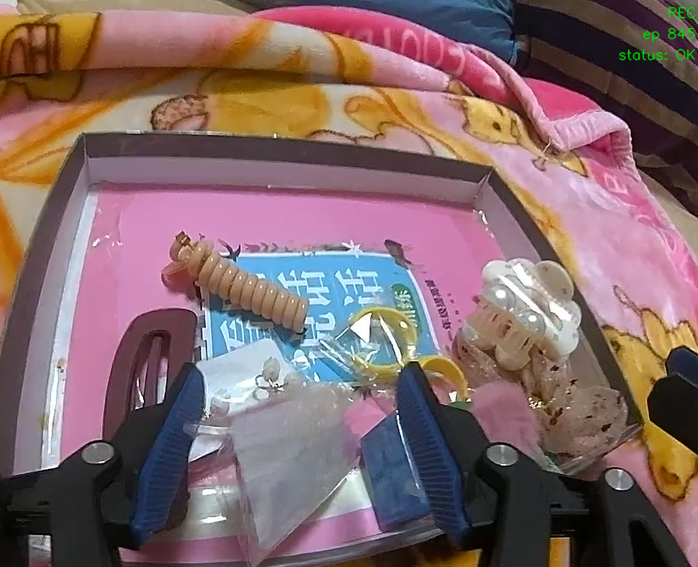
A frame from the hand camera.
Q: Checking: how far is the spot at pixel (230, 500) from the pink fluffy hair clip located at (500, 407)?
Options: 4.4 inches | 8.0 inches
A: 4.4 inches
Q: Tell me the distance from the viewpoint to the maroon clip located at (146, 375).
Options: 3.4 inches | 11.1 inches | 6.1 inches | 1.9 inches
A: 6.1 inches
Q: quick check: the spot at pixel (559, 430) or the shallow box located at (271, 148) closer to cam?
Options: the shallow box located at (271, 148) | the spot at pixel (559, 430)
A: the spot at pixel (559, 430)
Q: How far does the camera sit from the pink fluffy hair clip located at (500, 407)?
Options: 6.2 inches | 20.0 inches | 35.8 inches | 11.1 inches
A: 6.2 inches
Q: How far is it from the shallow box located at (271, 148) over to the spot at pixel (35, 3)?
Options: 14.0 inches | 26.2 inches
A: 26.2 inches
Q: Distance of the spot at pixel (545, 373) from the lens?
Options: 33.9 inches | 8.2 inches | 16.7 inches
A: 8.2 inches
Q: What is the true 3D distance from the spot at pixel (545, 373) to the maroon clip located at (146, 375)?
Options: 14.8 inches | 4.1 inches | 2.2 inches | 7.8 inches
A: 7.8 inches
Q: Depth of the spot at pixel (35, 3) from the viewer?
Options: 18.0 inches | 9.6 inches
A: 18.0 inches
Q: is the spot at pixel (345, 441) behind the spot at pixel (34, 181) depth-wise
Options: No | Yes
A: No
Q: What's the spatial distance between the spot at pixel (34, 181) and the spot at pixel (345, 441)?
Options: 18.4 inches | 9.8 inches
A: 9.8 inches
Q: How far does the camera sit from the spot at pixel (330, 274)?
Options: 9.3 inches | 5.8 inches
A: 9.3 inches
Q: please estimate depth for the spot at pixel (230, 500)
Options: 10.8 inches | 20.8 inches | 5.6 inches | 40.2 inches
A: 5.6 inches
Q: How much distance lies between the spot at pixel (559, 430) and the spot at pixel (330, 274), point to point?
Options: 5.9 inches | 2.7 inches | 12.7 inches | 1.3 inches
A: 5.9 inches
